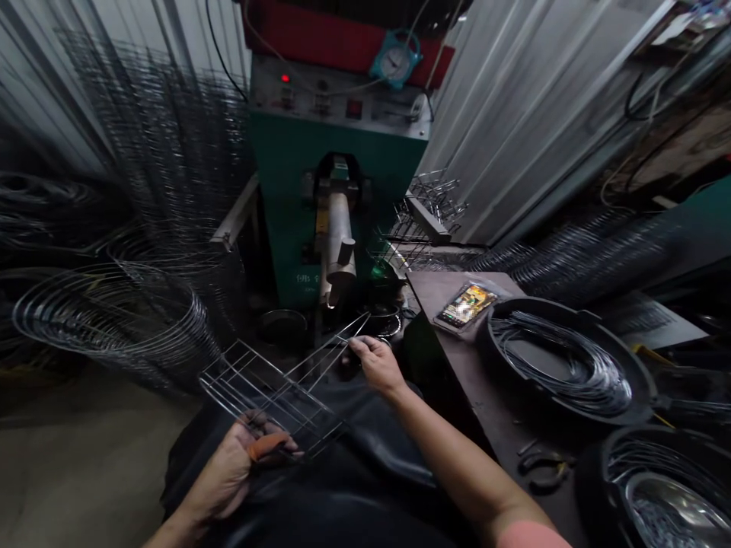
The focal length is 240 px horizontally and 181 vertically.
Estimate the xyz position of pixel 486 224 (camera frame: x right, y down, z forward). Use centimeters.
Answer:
(78.3, -42.3, 159.6)

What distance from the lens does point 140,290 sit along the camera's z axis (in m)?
0.59

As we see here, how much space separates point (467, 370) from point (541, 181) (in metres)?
1.41

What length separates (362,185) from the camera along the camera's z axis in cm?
54.3

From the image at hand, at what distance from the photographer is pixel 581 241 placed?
1270 mm

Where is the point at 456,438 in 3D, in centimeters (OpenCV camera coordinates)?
(11.5, 27.7, 30.2)

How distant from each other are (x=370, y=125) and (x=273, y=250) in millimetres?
502

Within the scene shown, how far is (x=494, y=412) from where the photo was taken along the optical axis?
0.53 meters

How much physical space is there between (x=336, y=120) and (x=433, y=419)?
2.210ft

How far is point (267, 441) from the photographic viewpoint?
0.27 meters

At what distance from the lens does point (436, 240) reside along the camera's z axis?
0.47 metres

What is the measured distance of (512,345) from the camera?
2.186ft

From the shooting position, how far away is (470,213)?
1536mm

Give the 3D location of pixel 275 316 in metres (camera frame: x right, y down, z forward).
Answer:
(-0.389, 0.245, 1.026)

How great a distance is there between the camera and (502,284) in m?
0.90

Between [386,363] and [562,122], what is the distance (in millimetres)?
1471

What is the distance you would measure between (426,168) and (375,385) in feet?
4.08

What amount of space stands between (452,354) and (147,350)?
691 millimetres
